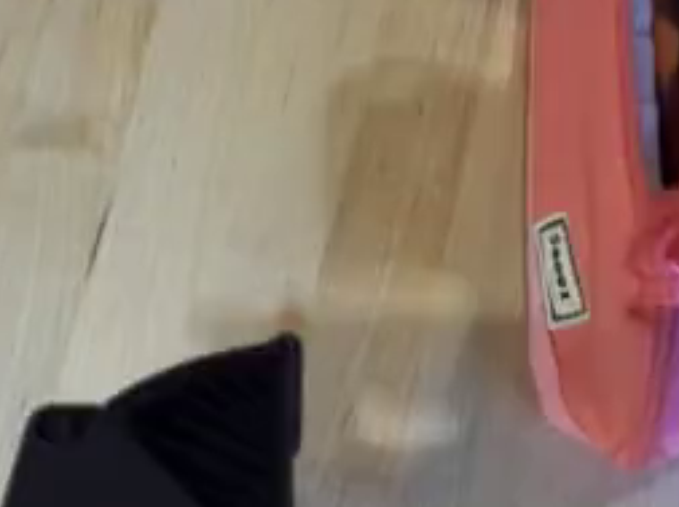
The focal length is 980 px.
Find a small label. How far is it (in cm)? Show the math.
Position in the image: (559, 274)
Endpoints: (547, 220), (569, 322)
Apparent span = √((569 - 547)² + (322 - 220)²) = 104 px
Real span ≈ 3.4 cm
Distance from the camera = focal length · real span / apparent span = 980 · 3.4 / 104 = 32.0 cm
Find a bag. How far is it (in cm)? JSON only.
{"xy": [661, 159], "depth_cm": 28.4}
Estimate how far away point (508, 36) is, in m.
0.384
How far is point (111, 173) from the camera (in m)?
0.397
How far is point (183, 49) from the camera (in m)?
0.401
